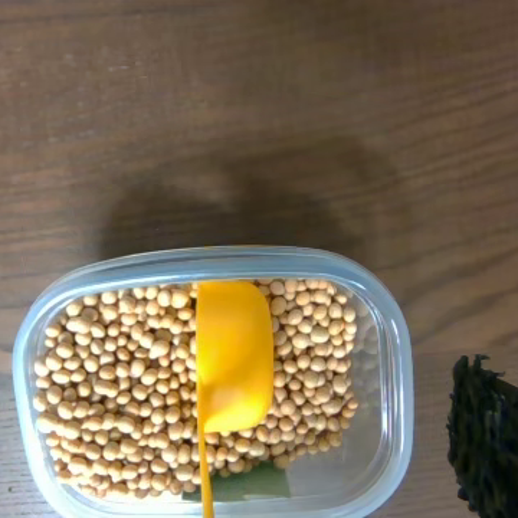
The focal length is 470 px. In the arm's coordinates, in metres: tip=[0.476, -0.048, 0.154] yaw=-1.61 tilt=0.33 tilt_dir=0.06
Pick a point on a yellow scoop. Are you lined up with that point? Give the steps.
Yellow scoop: pixel (233, 353)
Going straight down, the gripper lands at: (209, 316)
Error right in the picture ≈ 0.010 m
Error up in the picture ≈ -0.016 m
Picture right, in the arm's axes = (cos(yaw), sin(yaw)) = (cos(-1.61), sin(-1.61)) = (-0.039, -0.999)
Picture up, in the arm's axes = (-sin(yaw), cos(yaw)) = (0.999, -0.039)
Move = error right × picture right + error up × picture up = 0.010 × (-0.039, -0.999) + (-0.016) × (0.999, -0.039) = (-0.016, -0.009) m
Goal = tip + move = (0.476, -0.048) + (-0.016, -0.009) = (0.460, -0.057) m
Length of the move = √((-0.016)² + (-0.009)²) = 0.018 m
Lined up (within 0.02 m)? 0.018 < 0.02, so yes
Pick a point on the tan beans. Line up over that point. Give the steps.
Tan beans: pixel (133, 376)
Going straight down, the gripper lands at: (209, 316)
Error right in the picture ≈ -0.033 m
Error up in the picture ≈ -0.027 m
Picture right, in the arm's axes = (cos(yaw), sin(yaw)) = (cos(-1.61), sin(-1.61)) = (-0.039, -0.999)
Picture up, in the arm's axes = (-sin(yaw), cos(yaw)) = (0.999, -0.039)
Move = error right × picture right + error up × picture up = -0.033 × (-0.039, -0.999) + (-0.027) × (0.999, -0.039) = (-0.026, 0.034) m
Goal = tip + move = (0.476, -0.048) + (-0.026, 0.034) = (0.450, -0.014) m
Length of the move = √((-0.026)² + 0.034²) = 0.043 m
Already lined up (within 0.02 m)? 0.043 ≥ 0.02, so no
